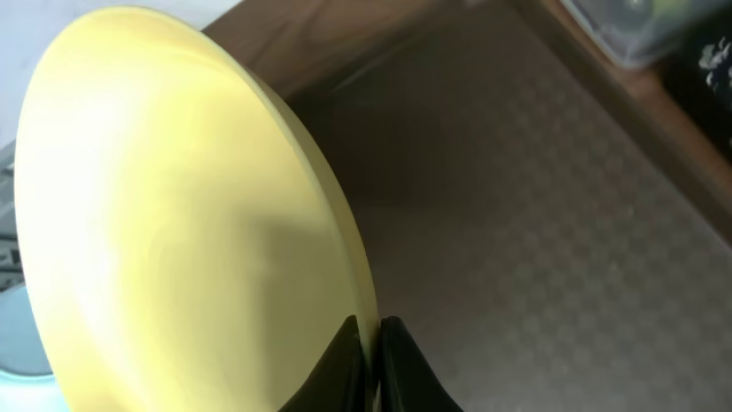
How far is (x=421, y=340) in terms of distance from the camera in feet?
0.98

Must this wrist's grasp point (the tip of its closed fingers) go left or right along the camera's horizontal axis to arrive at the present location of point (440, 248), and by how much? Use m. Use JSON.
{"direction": "right", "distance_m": 0.061}

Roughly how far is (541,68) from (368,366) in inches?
12.90

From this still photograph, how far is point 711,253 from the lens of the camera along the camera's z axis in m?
0.26

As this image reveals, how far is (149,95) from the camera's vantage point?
14.9cm

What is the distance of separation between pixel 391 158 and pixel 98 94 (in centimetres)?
23.1

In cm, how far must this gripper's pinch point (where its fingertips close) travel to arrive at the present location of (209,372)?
10.7

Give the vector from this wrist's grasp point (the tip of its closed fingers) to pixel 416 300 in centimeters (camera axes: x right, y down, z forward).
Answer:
(4.0, 4.4, 21.1)

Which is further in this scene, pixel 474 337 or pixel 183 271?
pixel 474 337

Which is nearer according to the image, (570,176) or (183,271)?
(183,271)

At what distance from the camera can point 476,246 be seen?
305mm

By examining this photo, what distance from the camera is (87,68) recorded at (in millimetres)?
138

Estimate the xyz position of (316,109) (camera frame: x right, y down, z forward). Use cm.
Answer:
(-5.3, -9.7, 37.1)

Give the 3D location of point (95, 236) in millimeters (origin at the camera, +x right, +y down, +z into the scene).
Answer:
(-132, 14, 178)

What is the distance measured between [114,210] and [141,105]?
0.06 meters

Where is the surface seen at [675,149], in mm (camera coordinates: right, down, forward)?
(234, -44, 281)

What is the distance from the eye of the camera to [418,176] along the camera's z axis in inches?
13.01

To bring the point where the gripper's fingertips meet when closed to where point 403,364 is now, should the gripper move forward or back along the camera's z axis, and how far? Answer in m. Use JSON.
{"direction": "back", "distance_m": 0.027}

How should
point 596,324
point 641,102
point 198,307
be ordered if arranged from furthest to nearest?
point 641,102 > point 596,324 > point 198,307

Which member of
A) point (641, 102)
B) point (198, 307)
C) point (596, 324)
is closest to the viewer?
point (198, 307)

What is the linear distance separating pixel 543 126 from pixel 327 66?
21.6cm

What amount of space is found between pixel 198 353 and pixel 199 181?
78mm

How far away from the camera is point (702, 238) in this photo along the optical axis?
0.27 meters

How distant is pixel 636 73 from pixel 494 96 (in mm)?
112

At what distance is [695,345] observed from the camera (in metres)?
0.26

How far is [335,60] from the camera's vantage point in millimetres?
381

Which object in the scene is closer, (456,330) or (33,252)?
(33,252)
